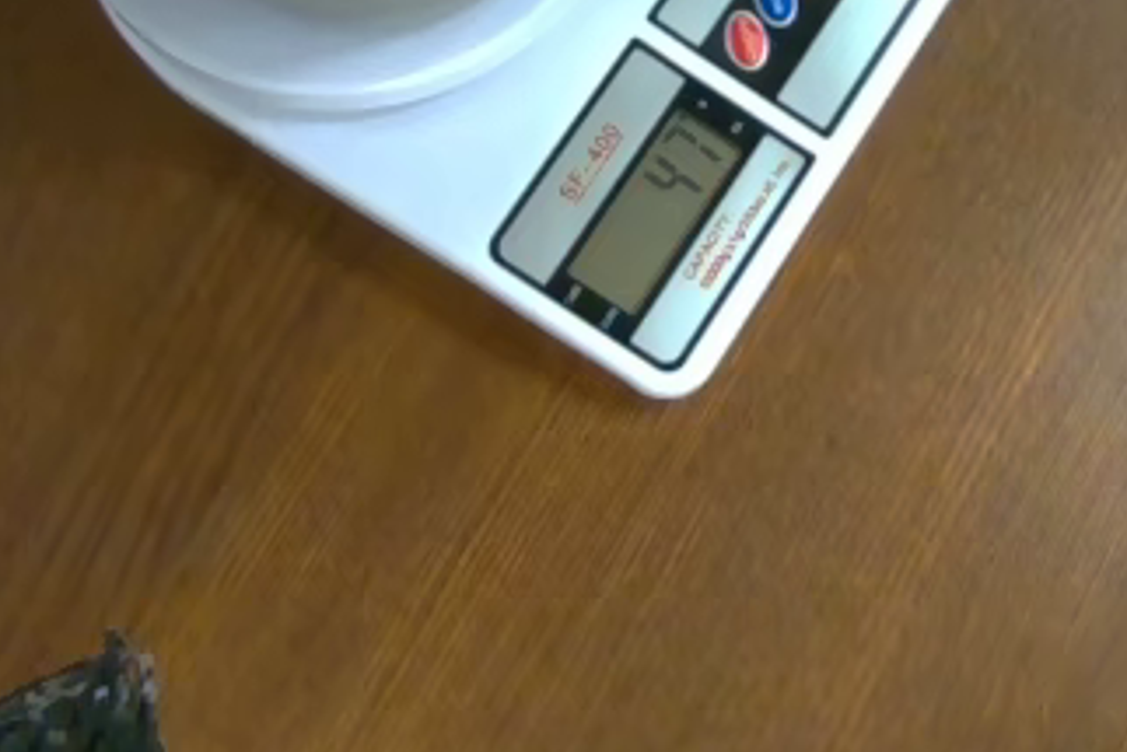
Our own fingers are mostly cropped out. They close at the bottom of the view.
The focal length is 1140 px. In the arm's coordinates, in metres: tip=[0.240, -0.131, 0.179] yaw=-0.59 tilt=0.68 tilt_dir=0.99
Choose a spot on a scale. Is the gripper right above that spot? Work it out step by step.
Scale: pixel (596, 127)
Going straight down, the gripper lands at: (707, 640)
Gap right in the image ≈ -0.029 m
Gap up in the image ≈ 0.125 m
Image right, in the arm's axes = (cos(yaw), sin(yaw)) = (cos(-0.59), sin(-0.59)) = (0.831, -0.556)
Image up, in the arm's axes = (-sin(yaw), cos(yaw)) = (0.556, 0.831)
Move = gap right * image right + gap up * image up = -0.029 * (0.831, -0.556) + 0.125 * (0.556, 0.831) = (0.045, 0.120) m
New position = tip + move = (0.240, -0.131) + (0.045, 0.120) = (0.285, -0.011) m
Distance to move = sqrt(0.045^2 + 0.120^2) = 0.128 m
Lined up (within 0.02 m)? 0.128 >= 0.02, so no
